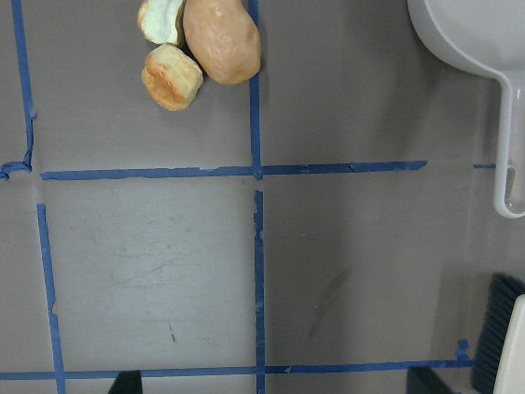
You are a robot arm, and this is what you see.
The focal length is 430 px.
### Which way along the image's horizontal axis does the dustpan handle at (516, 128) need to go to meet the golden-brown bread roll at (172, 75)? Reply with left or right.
Left.

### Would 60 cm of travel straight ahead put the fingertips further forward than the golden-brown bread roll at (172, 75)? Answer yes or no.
Yes.

